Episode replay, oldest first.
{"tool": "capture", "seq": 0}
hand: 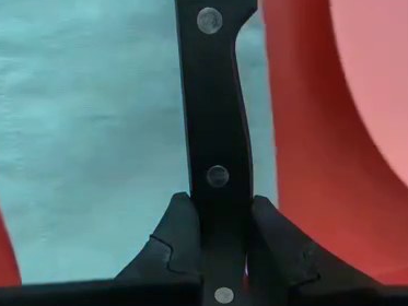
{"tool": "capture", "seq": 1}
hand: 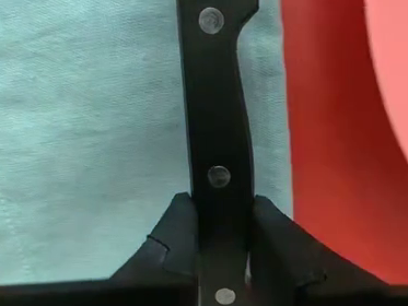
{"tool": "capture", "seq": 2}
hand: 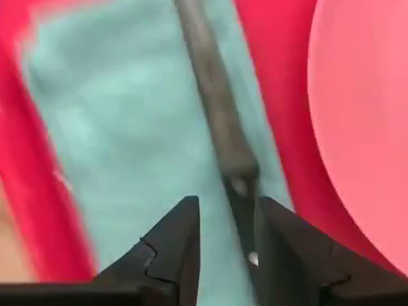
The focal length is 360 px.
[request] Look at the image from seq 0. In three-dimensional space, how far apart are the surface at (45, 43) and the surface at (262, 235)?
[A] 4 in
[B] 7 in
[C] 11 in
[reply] A
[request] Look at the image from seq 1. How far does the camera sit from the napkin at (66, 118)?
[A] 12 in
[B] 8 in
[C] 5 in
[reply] C
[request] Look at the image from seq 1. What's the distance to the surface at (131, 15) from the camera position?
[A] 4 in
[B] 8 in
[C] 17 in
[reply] A
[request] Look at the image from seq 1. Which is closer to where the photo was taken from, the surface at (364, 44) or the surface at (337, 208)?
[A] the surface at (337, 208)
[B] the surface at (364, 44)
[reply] B
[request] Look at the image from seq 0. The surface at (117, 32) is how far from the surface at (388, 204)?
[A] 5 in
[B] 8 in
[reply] A
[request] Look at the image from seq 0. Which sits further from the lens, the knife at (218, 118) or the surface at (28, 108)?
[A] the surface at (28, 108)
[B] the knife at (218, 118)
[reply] A
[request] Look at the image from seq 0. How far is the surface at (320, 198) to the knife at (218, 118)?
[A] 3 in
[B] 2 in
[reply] A
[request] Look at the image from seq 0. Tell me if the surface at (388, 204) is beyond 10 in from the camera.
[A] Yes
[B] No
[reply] B
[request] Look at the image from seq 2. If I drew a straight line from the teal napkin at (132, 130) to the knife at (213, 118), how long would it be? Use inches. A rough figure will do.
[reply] 2 in
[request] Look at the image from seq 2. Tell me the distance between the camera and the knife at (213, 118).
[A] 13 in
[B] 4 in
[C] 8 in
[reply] C
